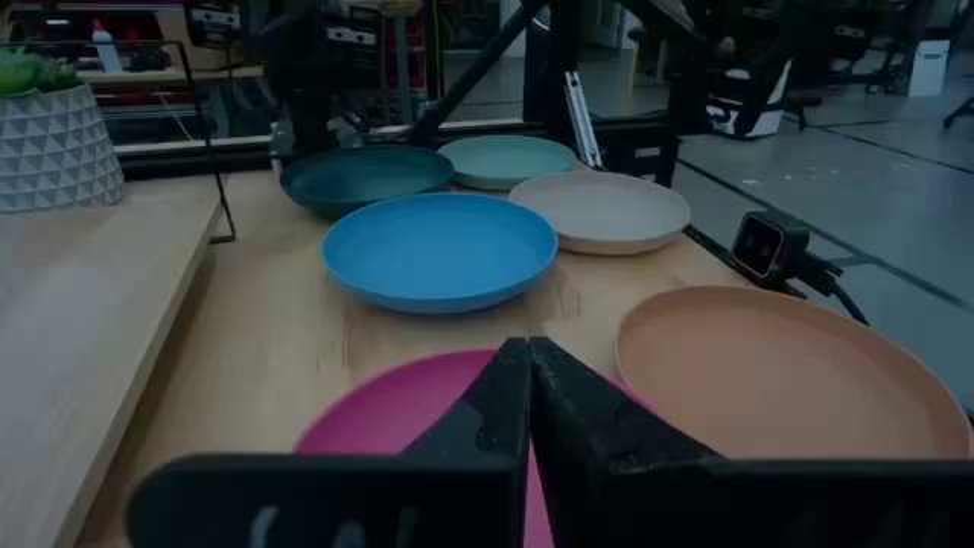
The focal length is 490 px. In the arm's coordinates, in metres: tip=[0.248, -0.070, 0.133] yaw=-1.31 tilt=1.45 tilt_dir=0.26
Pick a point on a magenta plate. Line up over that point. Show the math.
Magenta plate: pixel (381, 419)
Spot straight below the gripper: below the image
Gap right in the image ~ -0.069 m
Gap up in the image ~ 0.117 m
Image right, in the arm's axes = (cos(yaw), sin(yaw)) = (cos(-1.31), sin(-1.31)) = (0.258, -0.966)
Image up, in the arm's axes = (-sin(yaw), cos(yaw)) = (0.966, 0.258)
Move = gap right * image right + gap up * image up = -0.069 * (0.258, -0.966) + 0.117 * (0.966, 0.258) = (0.095, 0.097) m
New position = tip + move = (0.248, -0.070) + (0.095, 0.097) = (0.343, 0.027) m
Length of the move = sqrt(0.095**2 + 0.097**2) = 0.136 m
Lined up to begin with (within 0.02 m)? 0.136 >= 0.02, so no
